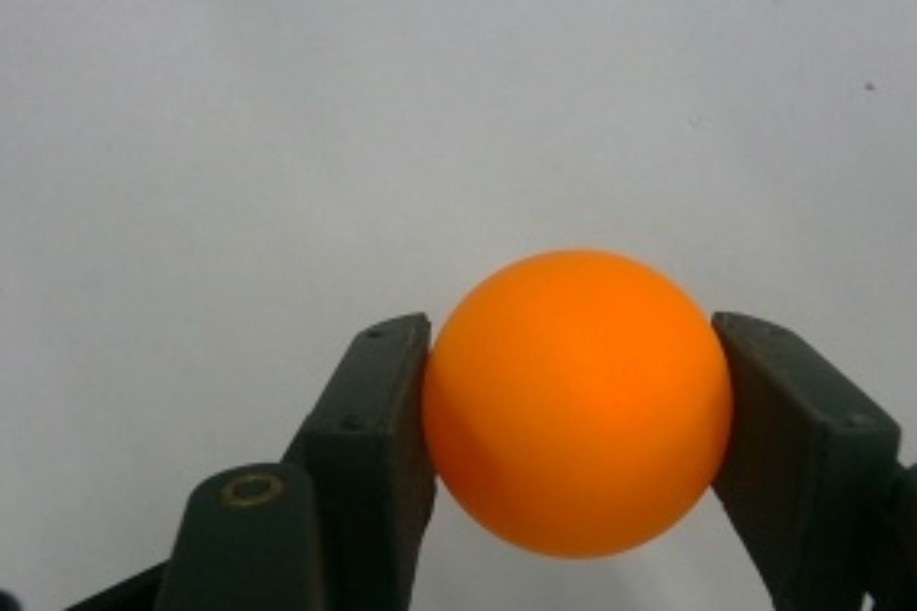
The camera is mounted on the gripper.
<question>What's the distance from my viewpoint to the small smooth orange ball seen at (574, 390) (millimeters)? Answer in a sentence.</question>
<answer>The range from the camera to the small smooth orange ball seen at (574, 390) is 87 millimeters.</answer>
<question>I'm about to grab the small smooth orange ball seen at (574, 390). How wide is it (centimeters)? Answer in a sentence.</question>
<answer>The breadth of the small smooth orange ball seen at (574, 390) is about 4.1 centimeters.</answer>
